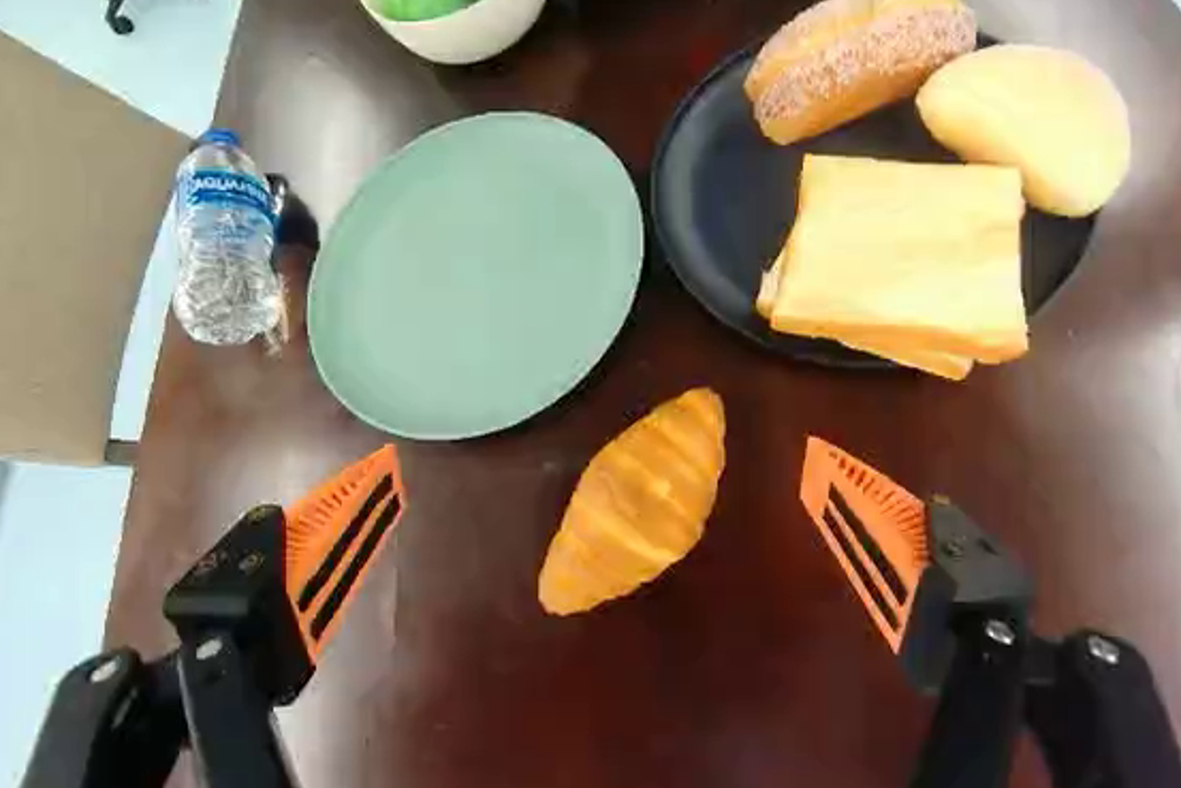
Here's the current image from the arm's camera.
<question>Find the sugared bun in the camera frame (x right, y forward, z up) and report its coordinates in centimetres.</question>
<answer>14.7, 29.8, 17.2</answer>
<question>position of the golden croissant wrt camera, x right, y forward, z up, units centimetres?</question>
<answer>1.4, 25.3, -7.7</answer>
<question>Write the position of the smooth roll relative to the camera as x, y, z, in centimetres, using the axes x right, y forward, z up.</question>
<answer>22.1, 26.3, 11.6</answer>
